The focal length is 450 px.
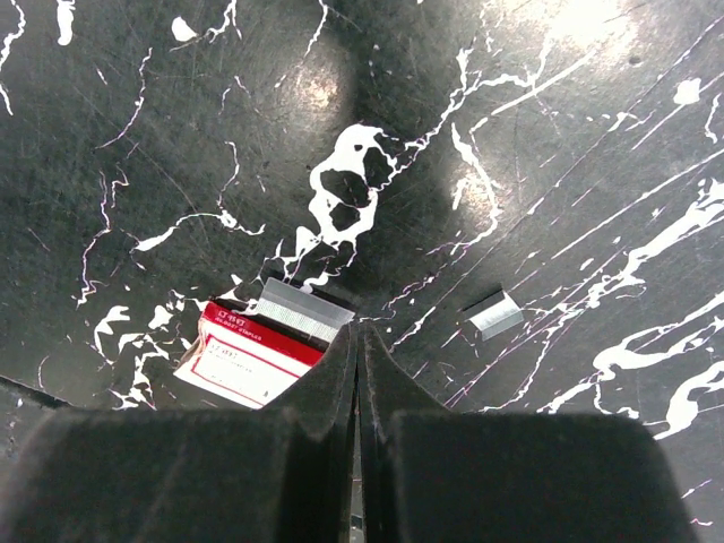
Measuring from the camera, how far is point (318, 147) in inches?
5.29

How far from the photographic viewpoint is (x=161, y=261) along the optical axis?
0.166 m

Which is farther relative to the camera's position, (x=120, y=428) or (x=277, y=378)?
(x=277, y=378)

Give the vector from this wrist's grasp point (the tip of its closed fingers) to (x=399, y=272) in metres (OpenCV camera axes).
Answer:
(0.015, -0.021, 0.010)

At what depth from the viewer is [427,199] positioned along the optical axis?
0.464 ft

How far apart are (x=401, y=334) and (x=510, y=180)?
0.073m

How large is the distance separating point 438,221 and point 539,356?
75 millimetres

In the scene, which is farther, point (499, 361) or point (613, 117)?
point (499, 361)

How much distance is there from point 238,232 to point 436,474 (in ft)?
0.448

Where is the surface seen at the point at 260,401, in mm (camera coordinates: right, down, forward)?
(-44, 54, 190)

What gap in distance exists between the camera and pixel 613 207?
0.138 m

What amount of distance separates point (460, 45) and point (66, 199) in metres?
0.139

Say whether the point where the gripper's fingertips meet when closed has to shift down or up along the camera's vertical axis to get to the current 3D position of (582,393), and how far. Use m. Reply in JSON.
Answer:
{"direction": "down", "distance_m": 0.030}

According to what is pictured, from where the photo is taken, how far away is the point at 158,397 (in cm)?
21.5

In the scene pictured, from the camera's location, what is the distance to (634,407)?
0.190 m

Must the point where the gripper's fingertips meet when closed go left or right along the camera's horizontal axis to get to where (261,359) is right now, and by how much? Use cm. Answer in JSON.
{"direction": "left", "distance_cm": 3.8}

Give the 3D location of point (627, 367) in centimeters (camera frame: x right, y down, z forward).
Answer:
(10.6, 3.7, 17.7)

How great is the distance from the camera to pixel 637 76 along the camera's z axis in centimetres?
11.6

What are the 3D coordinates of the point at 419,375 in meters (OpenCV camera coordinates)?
(0.024, 0.042, 0.189)

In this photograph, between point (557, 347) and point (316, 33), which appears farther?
point (557, 347)

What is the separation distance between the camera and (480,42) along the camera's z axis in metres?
0.114

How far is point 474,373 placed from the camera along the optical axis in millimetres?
186

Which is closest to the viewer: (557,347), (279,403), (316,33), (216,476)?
(216,476)

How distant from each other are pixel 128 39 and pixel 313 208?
0.229 ft

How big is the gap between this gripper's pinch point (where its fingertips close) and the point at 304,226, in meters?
0.041

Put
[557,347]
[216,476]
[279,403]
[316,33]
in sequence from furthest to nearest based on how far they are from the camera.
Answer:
1. [557,347]
2. [316,33]
3. [279,403]
4. [216,476]

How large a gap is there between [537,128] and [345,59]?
57 millimetres
